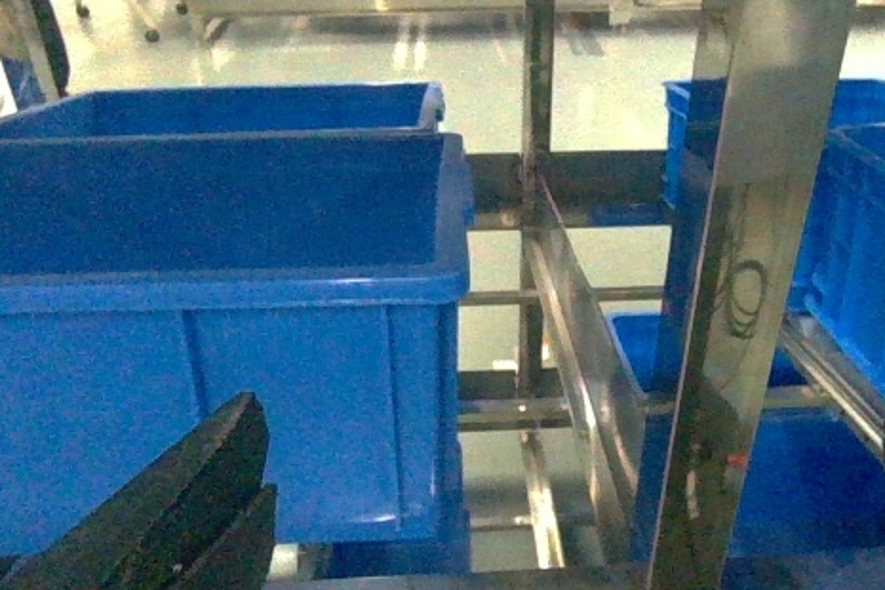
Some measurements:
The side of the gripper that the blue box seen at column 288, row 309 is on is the left.
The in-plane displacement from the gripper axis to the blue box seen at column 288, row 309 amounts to 12.2 cm left and 15.7 cm down.
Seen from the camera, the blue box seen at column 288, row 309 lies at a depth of 37.9 cm.
